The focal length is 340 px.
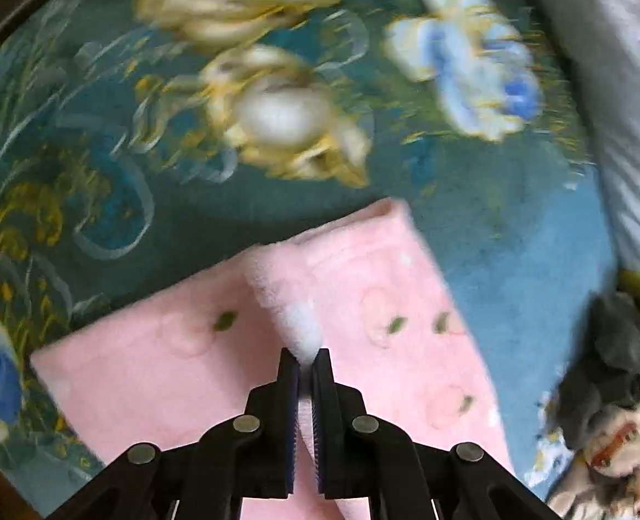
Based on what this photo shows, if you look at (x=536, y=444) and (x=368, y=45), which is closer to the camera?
(x=368, y=45)

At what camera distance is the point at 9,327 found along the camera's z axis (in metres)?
0.15

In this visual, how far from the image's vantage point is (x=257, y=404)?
81 millimetres

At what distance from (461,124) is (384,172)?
83 mm

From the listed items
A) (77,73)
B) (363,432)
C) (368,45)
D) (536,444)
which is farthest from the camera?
(536,444)

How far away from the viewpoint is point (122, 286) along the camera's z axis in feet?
0.59

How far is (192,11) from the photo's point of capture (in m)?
0.17

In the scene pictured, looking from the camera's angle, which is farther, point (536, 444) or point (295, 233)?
point (536, 444)

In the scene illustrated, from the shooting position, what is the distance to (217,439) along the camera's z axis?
6.2 cm

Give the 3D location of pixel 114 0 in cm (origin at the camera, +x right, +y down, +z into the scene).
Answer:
(-14.2, -18.6, 15.4)

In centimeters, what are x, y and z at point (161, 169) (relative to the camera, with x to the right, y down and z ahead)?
(-9.5, -5.5, 18.3)

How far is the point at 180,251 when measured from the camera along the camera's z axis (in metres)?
0.19

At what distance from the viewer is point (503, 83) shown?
243mm

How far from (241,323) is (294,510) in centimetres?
14.0

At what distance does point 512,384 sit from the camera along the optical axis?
0.26m

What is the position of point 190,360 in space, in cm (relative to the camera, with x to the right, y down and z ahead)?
(-7.0, 5.6, 17.1)

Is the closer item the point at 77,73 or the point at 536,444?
the point at 77,73

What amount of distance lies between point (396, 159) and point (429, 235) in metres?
0.06

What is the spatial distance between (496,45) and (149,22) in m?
0.29

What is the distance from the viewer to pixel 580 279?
0.27 m

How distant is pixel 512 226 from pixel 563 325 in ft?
0.41

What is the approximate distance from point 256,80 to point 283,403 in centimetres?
19.5

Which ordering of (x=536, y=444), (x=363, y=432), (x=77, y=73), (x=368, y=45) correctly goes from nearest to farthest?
(x=363, y=432)
(x=77, y=73)
(x=368, y=45)
(x=536, y=444)
